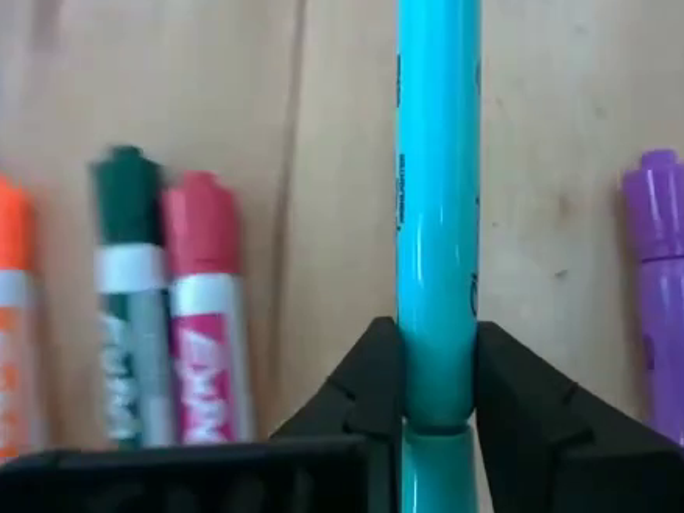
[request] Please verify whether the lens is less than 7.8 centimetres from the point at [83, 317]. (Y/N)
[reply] N
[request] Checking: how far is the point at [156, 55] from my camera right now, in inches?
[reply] Roughly 6.4 inches.
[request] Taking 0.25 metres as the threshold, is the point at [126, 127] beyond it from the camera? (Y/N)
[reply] N
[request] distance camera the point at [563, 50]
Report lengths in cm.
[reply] Maybe 14.3 centimetres.
